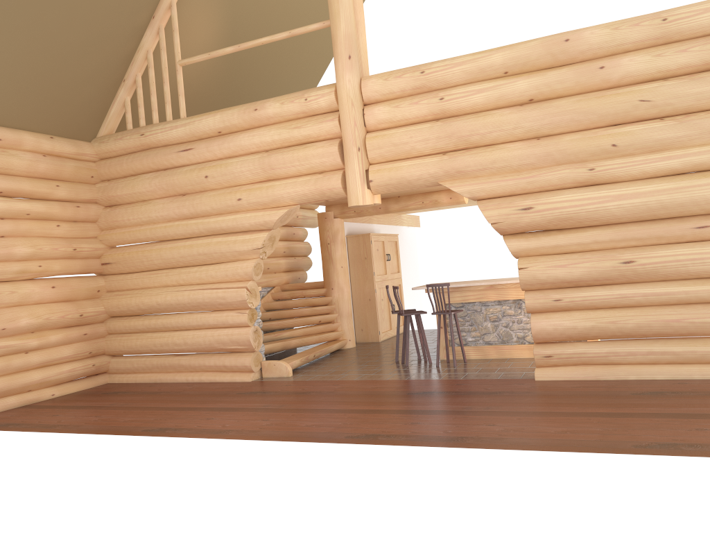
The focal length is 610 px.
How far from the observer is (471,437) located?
581cm

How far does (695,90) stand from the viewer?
24.0 feet

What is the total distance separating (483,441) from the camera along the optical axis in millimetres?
5642

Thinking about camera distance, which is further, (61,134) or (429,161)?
(61,134)

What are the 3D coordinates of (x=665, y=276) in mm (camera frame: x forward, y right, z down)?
(7542, 3815, 123)

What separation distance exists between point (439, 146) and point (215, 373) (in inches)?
206

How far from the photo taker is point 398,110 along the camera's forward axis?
8.88 m

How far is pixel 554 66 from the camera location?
320 inches

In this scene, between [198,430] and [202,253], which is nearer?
[198,430]

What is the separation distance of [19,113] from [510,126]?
299 inches

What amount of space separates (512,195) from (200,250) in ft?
17.0

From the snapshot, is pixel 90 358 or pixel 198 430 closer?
pixel 198 430

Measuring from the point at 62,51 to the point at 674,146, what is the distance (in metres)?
9.00

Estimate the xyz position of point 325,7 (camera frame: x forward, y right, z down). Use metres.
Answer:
(14.37, -0.69, -6.05)

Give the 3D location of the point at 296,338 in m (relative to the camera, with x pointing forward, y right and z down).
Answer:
(11.83, -1.13, 1.38)

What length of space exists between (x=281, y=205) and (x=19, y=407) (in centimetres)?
513

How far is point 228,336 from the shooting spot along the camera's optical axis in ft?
33.1

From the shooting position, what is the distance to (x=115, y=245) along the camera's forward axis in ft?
36.9

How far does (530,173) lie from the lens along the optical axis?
815 cm

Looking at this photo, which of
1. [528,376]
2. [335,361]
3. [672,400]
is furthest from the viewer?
[335,361]

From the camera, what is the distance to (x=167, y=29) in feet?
36.4

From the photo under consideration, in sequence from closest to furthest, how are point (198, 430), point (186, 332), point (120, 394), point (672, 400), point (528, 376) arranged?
point (672, 400)
point (198, 430)
point (528, 376)
point (120, 394)
point (186, 332)

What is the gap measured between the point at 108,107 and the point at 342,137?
480 cm
